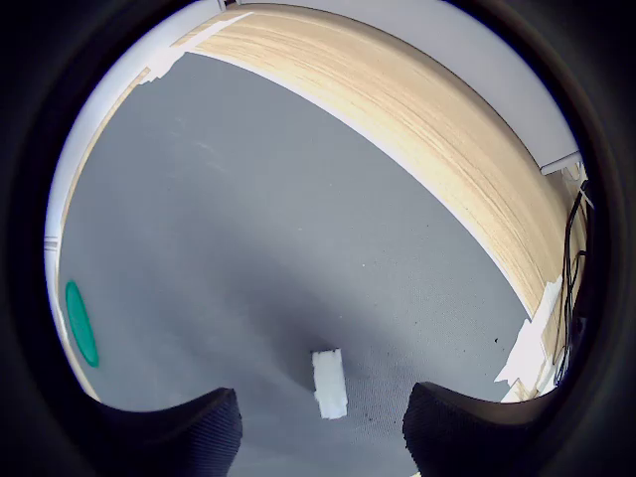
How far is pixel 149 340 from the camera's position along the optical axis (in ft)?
0.378

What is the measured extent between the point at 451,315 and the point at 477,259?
0.030m

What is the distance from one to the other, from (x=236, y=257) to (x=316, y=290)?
0.122 ft

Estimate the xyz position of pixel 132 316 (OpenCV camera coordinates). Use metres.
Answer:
(-0.109, 0.041, 0.116)

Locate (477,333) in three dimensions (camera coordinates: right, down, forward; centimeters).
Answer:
(7.9, 4.4, 11.2)

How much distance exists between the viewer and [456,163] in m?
0.120

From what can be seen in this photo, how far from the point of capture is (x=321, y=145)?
0.121 meters

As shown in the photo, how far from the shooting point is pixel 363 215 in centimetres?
11.8

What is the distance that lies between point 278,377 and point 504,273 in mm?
124

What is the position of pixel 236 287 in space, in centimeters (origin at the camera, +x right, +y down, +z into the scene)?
(-3.7, 1.8, 11.7)

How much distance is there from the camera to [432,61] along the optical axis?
12.6 cm

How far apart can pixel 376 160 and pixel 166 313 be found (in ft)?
0.413

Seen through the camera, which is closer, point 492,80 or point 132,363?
point 492,80

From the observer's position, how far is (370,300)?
0.378 feet

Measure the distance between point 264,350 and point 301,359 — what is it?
0.017 metres

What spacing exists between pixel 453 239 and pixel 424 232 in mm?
16

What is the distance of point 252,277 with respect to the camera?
11.7cm

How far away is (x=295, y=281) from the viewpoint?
11.6cm

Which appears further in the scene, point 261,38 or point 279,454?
point 261,38

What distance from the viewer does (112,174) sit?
0.408 ft
